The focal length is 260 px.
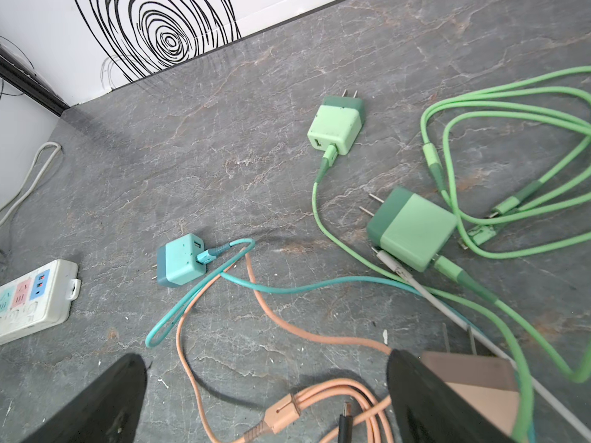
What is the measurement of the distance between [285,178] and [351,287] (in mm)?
124

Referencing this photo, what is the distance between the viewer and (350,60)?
1.011ft

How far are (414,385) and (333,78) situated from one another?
0.301 metres

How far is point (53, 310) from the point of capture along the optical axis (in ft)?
1.021

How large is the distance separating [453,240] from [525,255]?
0.127ft

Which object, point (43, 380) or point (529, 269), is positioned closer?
point (529, 269)

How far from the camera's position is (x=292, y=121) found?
305 millimetres

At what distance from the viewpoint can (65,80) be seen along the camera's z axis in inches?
23.09

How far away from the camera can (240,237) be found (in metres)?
0.268

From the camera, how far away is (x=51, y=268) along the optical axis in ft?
1.075

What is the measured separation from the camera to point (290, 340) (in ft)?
0.709

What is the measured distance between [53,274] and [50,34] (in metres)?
0.505

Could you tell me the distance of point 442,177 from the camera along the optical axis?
8.35 inches

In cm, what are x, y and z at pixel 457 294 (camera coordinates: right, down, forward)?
(10.9, 4.7, 19.3)

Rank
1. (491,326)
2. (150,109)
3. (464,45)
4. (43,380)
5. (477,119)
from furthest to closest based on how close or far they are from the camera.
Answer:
(150,109)
(43,380)
(464,45)
(477,119)
(491,326)

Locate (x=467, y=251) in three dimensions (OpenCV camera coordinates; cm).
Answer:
(12.0, 2.0, 20.0)

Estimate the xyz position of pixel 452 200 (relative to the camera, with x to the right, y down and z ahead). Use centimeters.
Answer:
(11.0, -1.4, 19.9)

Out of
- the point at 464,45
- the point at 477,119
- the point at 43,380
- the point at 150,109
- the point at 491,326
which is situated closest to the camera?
the point at 491,326

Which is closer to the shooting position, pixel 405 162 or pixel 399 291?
pixel 399 291

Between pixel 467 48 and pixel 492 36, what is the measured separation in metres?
0.020

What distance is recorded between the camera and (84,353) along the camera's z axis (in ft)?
0.936

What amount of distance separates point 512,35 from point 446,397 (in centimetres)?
30.2

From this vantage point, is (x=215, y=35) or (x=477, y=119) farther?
(x=215, y=35)
